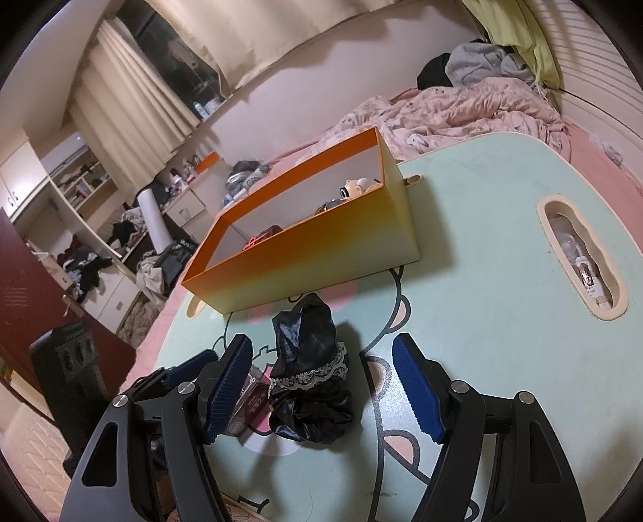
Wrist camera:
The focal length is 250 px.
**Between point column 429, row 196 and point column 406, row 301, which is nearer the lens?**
point column 406, row 301

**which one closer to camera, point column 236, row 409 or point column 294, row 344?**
point column 294, row 344

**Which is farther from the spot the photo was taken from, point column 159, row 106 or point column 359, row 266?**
point column 159, row 106

